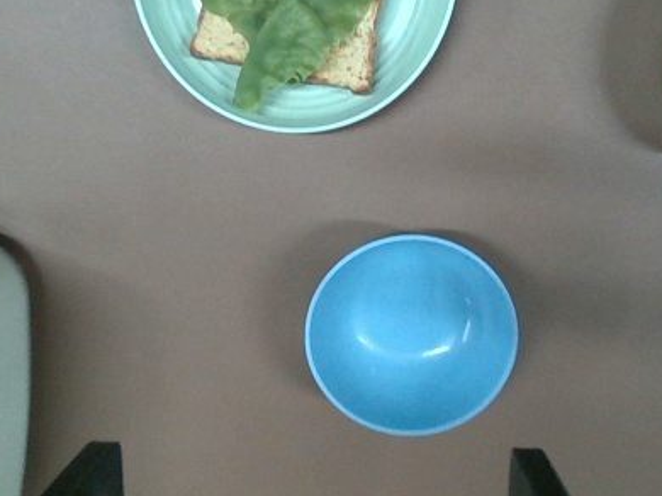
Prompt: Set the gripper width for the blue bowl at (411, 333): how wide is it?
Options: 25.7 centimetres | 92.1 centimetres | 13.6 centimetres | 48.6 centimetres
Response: 13.6 centimetres

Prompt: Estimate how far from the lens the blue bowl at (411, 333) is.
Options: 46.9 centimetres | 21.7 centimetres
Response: 46.9 centimetres

